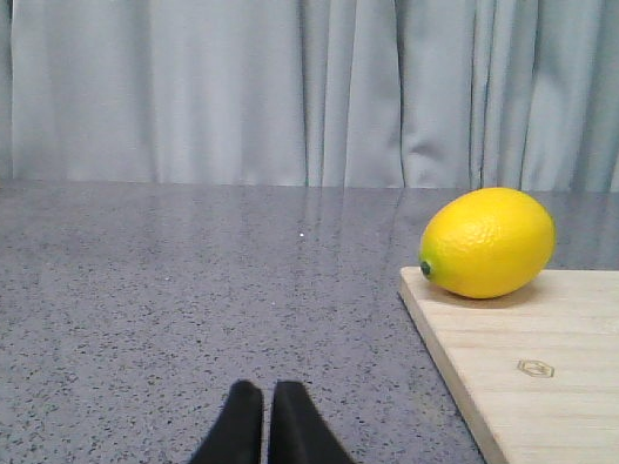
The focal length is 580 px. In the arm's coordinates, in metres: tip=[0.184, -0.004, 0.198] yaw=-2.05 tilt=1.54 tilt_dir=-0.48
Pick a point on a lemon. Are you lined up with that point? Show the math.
Lemon: at (488, 241)
Going straight down, the gripper lands: below the image
Gap right in the image ≈ 0.132 m
Gap up in the image ≈ 0.219 m
Image right, in the arm's axes = (cos(yaw), sin(yaw)) = (cos(-2.05), sin(-2.05)) = (-0.461, -0.887)
Image up, in the arm's axes = (-sin(yaw), cos(yaw)) = (0.887, -0.461)
Move = gap right × image right + gap up × image up = 0.132 × (-0.461, -0.887) + 0.219 × (0.887, -0.461) = (0.133, -0.218) m
New position = tip + move = (0.184, -0.004) + (0.133, -0.218) = (0.317, -0.222) m
Length of the move = √(0.133² + (-0.218)²) = 0.255 m
Lined up (within 0.02 m)? 0.255 ≥ 0.02, so no
